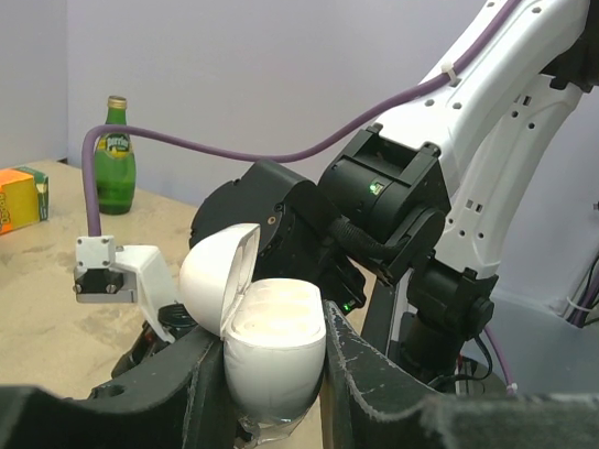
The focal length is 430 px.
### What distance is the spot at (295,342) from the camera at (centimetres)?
9.3 centimetres

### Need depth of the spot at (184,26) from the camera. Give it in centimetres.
76.9 centimetres

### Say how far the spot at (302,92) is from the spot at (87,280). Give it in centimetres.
56.9 centimetres

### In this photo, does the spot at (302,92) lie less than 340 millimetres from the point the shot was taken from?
No

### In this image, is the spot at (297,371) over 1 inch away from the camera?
Yes

